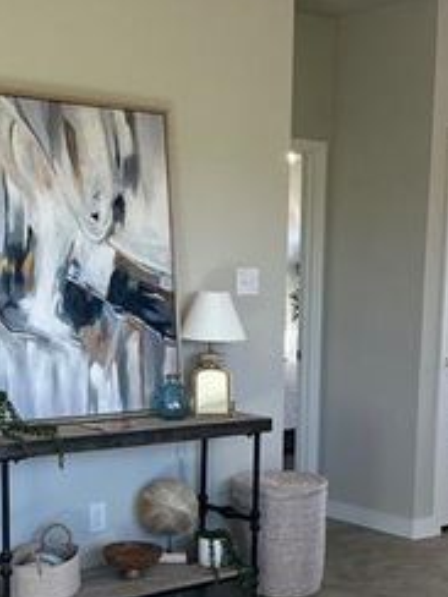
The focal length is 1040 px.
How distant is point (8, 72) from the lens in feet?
13.1

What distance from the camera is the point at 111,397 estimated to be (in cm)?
414

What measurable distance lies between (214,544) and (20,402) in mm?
1004

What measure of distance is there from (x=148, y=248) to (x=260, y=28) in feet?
3.84

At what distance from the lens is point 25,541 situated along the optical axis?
13.1 ft

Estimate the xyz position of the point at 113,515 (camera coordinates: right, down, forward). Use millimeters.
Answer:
(-463, 909, 4296)

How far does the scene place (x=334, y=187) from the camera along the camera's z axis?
19.7ft

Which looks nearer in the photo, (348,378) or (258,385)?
(258,385)

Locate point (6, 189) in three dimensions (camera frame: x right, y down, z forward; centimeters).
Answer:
(-80, -39, 388)

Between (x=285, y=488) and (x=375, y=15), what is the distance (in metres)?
2.75

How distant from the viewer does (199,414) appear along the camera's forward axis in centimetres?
427

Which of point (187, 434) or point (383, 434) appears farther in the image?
point (383, 434)

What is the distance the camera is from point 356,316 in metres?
5.88

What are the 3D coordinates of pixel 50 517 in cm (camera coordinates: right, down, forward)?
(-70, 88, 410)

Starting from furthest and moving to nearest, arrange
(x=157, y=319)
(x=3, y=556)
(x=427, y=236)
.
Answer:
1. (x=427, y=236)
2. (x=157, y=319)
3. (x=3, y=556)

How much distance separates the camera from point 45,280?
156 inches

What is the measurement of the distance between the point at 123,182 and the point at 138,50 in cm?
55

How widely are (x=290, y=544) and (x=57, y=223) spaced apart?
1.64 m

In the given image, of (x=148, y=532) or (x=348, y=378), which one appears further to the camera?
(x=348, y=378)

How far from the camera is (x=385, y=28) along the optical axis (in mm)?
5747

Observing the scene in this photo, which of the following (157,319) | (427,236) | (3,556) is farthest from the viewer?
(427,236)

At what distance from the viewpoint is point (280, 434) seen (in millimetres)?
4832

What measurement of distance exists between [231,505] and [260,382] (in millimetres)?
585
